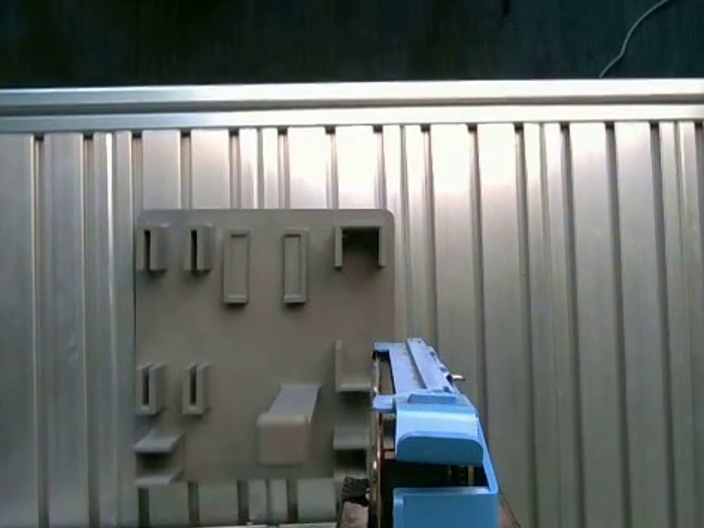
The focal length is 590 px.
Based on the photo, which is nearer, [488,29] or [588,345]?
[588,345]

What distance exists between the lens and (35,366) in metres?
0.489

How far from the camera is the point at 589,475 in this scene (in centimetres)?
48.4

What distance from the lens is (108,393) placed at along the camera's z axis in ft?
1.601

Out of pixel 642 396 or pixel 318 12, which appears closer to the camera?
pixel 642 396

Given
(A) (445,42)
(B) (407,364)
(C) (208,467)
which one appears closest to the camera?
(B) (407,364)

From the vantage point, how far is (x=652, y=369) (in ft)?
1.588

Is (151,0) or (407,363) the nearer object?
(407,363)

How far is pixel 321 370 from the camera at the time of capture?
47.8 cm

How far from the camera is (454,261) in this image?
488 millimetres

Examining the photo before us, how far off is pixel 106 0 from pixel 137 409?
1168 mm

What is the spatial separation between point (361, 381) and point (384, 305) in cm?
6.4

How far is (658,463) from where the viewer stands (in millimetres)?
483

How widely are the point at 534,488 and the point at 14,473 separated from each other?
0.422m

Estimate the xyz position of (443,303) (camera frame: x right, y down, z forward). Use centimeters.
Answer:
(7.7, 3.3, 48.8)

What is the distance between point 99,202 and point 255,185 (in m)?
0.127

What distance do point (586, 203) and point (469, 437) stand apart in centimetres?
42.7

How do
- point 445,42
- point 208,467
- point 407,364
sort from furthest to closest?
point 445,42
point 208,467
point 407,364

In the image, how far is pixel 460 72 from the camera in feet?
4.268

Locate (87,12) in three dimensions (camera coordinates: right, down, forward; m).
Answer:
(-0.583, -0.555, 1.319)

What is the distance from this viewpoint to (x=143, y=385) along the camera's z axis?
0.461 m

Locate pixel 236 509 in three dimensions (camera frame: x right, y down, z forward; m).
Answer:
(-0.092, 0.197, 0.483)

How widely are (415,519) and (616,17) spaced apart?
1.471 metres
